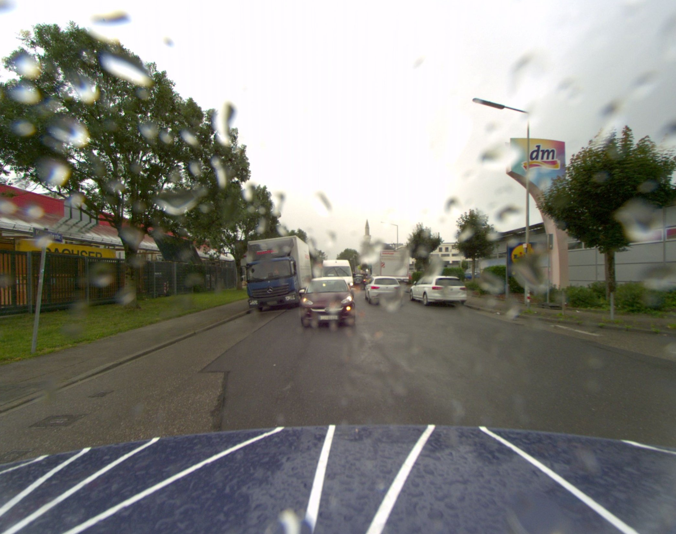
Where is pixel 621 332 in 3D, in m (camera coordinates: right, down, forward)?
(7.33, 1.72, 7.70)

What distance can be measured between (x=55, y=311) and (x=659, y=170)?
23095 millimetres

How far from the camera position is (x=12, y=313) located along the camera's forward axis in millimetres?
10405

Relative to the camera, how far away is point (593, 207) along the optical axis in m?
11.4

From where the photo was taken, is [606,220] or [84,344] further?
[606,220]

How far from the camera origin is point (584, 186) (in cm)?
1129

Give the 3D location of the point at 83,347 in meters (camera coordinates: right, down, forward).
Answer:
(-6.43, 2.04, 7.17)

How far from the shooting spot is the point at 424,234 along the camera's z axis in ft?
115

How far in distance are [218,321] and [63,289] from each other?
816 centimetres

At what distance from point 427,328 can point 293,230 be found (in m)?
41.3

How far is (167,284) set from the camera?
20.9 m

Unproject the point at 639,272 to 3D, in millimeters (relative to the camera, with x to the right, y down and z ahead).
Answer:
(16203, 312, 16183)

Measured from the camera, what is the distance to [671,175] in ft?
33.3

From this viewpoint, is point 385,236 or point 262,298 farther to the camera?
point 385,236

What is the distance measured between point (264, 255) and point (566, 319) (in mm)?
11874

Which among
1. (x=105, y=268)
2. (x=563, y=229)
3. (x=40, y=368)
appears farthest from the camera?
(x=105, y=268)

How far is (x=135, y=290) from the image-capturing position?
41.5ft

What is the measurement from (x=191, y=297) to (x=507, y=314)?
19.3 meters

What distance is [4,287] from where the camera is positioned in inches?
468

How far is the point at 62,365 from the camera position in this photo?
586cm

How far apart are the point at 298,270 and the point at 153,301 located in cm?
947

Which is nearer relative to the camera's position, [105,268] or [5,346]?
[5,346]

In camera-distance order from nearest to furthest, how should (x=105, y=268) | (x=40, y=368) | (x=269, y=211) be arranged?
(x=40, y=368), (x=105, y=268), (x=269, y=211)
